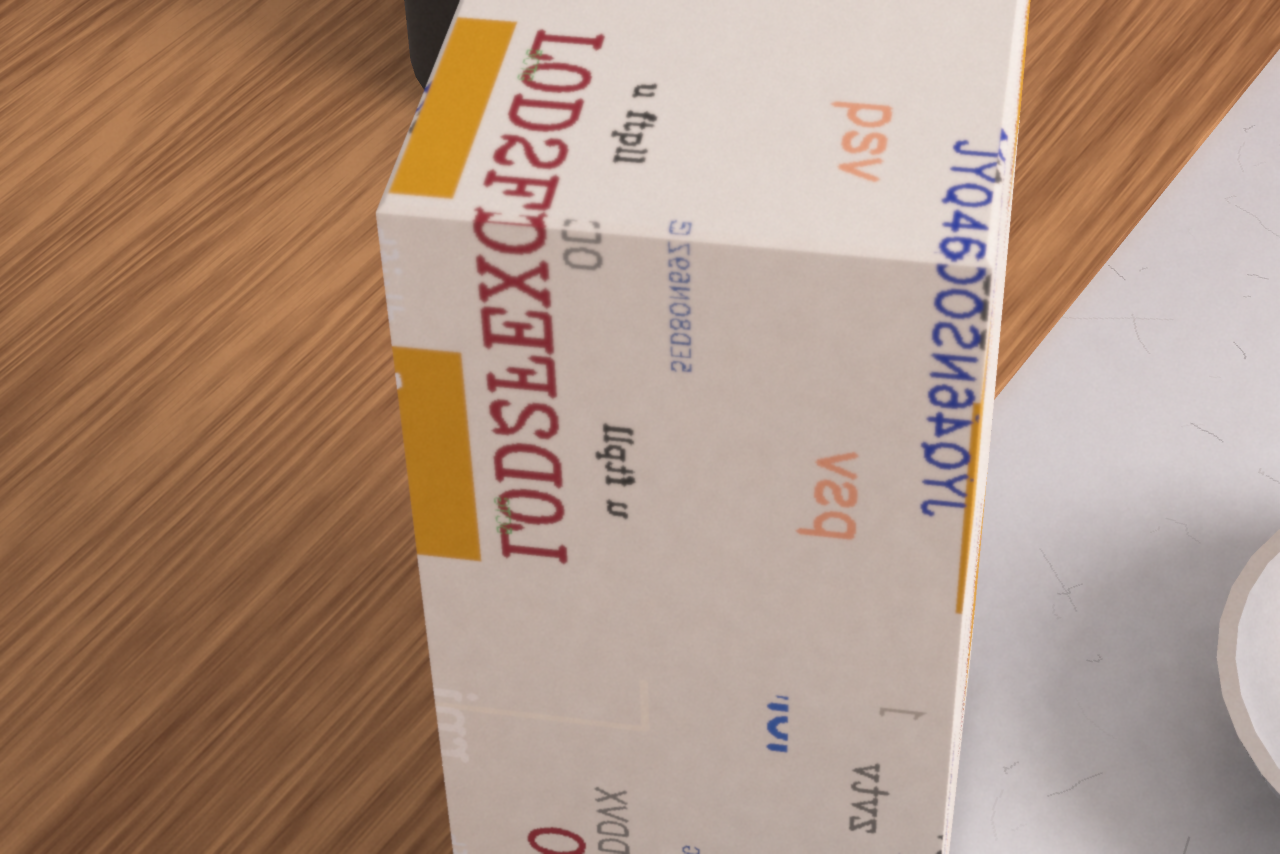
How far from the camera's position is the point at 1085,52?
1.905ft

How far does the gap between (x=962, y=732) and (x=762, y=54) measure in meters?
0.181

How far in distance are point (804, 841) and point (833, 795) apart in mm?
11

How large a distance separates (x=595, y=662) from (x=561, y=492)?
0.094ft

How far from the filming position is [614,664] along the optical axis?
0.316 m

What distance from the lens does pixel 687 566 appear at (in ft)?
0.992

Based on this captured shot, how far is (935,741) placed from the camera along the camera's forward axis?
0.316 metres

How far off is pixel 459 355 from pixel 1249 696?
18.7 centimetres

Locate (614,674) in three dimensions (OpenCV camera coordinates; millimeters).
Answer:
(-3, 30, 318)

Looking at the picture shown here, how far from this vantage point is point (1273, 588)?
0.437 metres

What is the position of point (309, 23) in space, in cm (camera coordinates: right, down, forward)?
(-7.6, -9.2, 59.7)

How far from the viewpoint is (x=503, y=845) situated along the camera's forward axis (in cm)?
34.5

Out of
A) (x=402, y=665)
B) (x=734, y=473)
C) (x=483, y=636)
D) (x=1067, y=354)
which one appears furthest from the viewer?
(x=1067, y=354)

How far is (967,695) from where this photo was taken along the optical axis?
1.466ft

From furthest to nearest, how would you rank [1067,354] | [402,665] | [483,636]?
1. [1067,354]
2. [402,665]
3. [483,636]

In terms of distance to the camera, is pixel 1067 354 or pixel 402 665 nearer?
pixel 402 665

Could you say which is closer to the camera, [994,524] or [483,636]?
[483,636]

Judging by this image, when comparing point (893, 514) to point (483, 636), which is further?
point (483, 636)

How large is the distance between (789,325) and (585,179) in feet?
0.087

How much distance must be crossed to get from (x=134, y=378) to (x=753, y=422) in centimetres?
25.0

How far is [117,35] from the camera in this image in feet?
1.953

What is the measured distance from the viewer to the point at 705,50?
29.2cm

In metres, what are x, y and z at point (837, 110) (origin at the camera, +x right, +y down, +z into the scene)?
(0.022, -0.034, 0.283)
